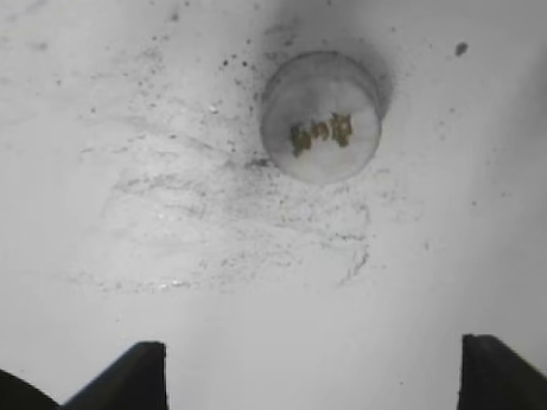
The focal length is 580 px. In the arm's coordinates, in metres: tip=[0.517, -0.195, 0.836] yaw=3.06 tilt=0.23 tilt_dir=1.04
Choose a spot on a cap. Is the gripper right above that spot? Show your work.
Cap: pixel (320, 115)
Spot straight below the gripper: (332, 233)
Gap right in the image ≈ -0.002 m
Gap up in the image ≈ 0.041 m
Image right, in the arm's axes = (cos(yaw), sin(yaw)) = (cos(3.06), sin(3.06)) = (-0.997, 0.082)
Image up, in the arm's axes = (-sin(yaw), cos(yaw)) = (-0.082, -0.997)
Move = gap right * image right + gap up * image up = -0.002 * (-0.997, 0.082) + 0.041 * (-0.082, -0.997) = (-0.001, -0.041) m
Target = tip + move = (0.517, -0.195) + (-0.001, -0.041) = (0.516, -0.236) m
Length of the move = sqrt((-0.001)^2 + (-0.041)^2) = 0.041 m
Lined up (within 0.02 m)? 0.041 >= 0.02, so no
